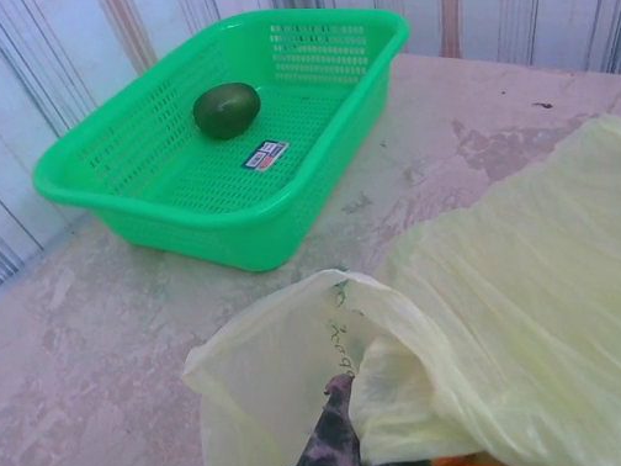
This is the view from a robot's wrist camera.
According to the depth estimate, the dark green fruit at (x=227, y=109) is 54.9 cm from the camera.
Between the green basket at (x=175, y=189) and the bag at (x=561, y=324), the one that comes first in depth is the bag.
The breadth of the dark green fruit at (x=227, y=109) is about 7.9 cm.
